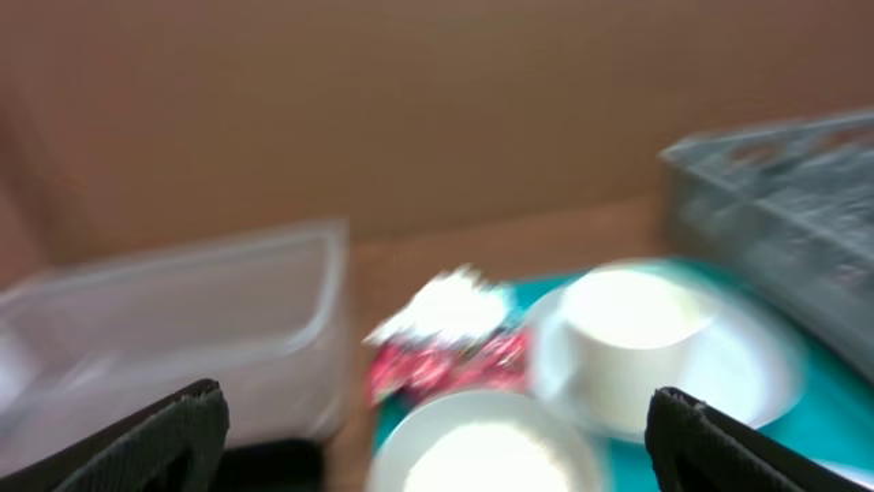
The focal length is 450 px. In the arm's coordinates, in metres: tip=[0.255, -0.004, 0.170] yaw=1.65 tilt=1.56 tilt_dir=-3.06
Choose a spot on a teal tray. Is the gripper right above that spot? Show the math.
Teal tray: pixel (826, 428)
Spot straight below the gripper: below the image
Offset right in the image ≈ 0.212 m
Offset up in the image ≈ 0.120 m
Image right, in the arm's axes = (cos(yaw), sin(yaw)) = (cos(1.65), sin(1.65)) = (-0.079, 0.997)
Image up, in the arm's axes = (-sin(yaw), cos(yaw)) = (-0.997, -0.079)
Move = offset right * image right + offset up * image up = 0.212 * (-0.079, 0.997) + 0.120 * (-0.997, -0.079) = (-0.136, 0.202) m
Target = tip + move = (0.255, -0.004) + (-0.136, 0.202) = (0.119, 0.198) m
Length of the move = sqrt((-0.136)^2 + 0.202^2) = 0.244 m
Lined up (within 0.02 m)? 0.244 >= 0.02, so no
